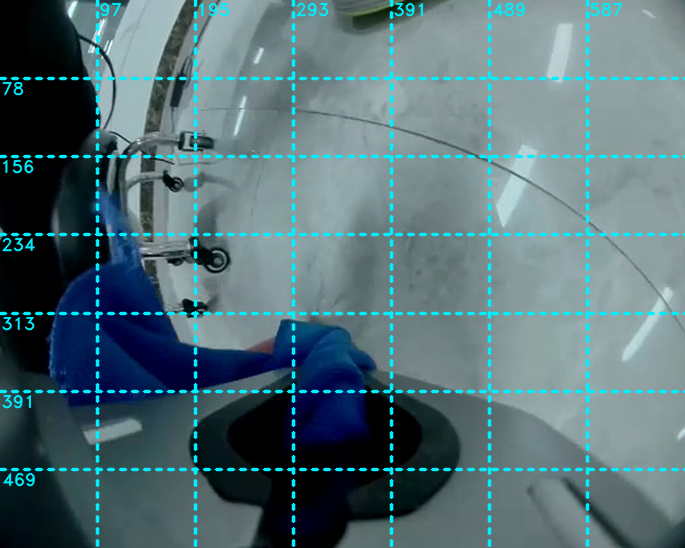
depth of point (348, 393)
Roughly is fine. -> 8 cm.
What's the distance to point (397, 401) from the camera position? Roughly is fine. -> 7 cm.
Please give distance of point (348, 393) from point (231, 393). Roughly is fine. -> 5 cm.
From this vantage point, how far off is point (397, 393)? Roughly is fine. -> 8 cm.
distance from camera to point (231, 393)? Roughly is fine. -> 7 cm.
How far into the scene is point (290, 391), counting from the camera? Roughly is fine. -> 8 cm.
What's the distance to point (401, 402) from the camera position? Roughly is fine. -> 7 cm.
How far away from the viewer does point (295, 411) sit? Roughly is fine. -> 7 cm.
